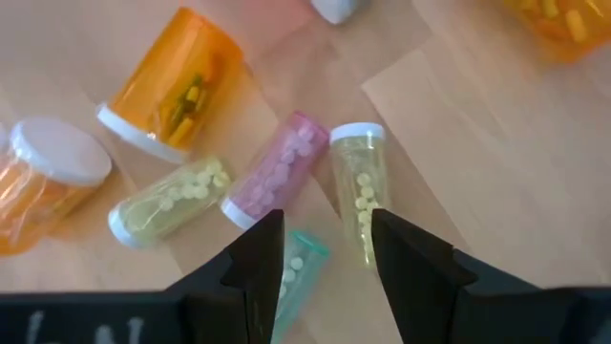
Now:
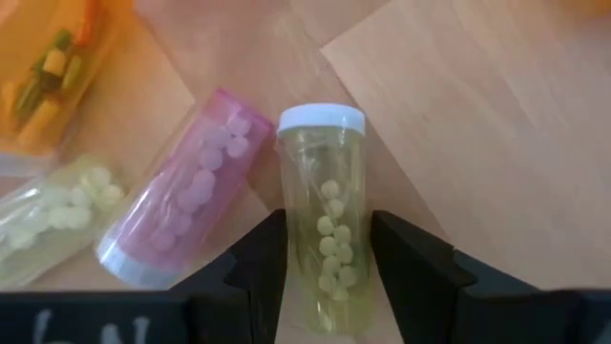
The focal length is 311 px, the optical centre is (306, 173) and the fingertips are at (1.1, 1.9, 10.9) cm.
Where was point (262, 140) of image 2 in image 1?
[321, 144]
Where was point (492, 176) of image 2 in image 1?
[480, 175]
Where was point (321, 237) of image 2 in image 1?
[359, 211]
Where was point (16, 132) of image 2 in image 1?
[169, 136]
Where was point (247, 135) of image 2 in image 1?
[311, 141]
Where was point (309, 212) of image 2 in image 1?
[352, 190]
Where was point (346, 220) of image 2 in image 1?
[375, 198]
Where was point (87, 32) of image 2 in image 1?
[212, 74]
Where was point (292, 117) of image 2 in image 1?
[339, 132]
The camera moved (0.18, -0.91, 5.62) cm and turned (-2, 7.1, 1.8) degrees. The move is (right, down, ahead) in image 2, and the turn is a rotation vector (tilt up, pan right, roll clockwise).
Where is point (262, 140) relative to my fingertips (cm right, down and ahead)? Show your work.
Same point in image 1: (321, 144)
Lens distortion: small
Corrected for the turn = (321, 144) rotated by (2, -7.1, -1.8) degrees = (281, 133)
Shift in x = 281 - 262 = 19 px
Pixels from centre = 281 - 306 = -25 px
Depth = (focal length * move right - pixels from centre * move ahead) / shift = (311 * 0.18 - (-25) * 5.62) / 19 = (55.98 - (-140.5)) / 19 = 196.48 / 19 = 10.3 cm
Right of the camera = (x - centre x) * depth / focal length = (262 - 306) * 10.3 / 311 = -1.5 cm
Down from the camera = (y - centre y) * depth / focal length = (140 - 173) * 10.3 / 311 = -1.1 cm
Offset = (right, down, depth) - fingertips = (-1.5, -1.1, 10.3) - (1.1, 1.9, 10.9) = (-2.6, -3.0, -0.6) cm
Between the fingers? no
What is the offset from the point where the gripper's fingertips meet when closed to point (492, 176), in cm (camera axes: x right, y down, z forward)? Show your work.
Same point in image 1: (480, 175)
Lens distortion: small
Corrected for the turn = (480, 175) rotated by (2, -7.1, -1.8) degrees = (432, 160)
Shift in x = 432 - 492 = -60 px
Pixels from centre = 432 - 306 = 126 px
Depth = (focal length * move right - pixels from centre * move ahead) / shift = (311 * 0.18 - 126 * 5.62) / (-60) = (55.98 - 708.12) / (-60) = -652.14 / (-60) = 10.9 cm
Right of the camera = (x - centre x) * depth / focal length = (492 - 306) * 10.9 / 311 = 6.5 cm
Down from the camera = (y - centre y) * depth / focal length = (176 - 173) * 10.9 / 311 = 0.1 cm
Offset = (right, down, depth) - fingertips = (6.5, 0.1, 10.9) - (1.1, 1.9, 10.9) = (5.4, -1.8, 0.0) cm
Between the fingers? no
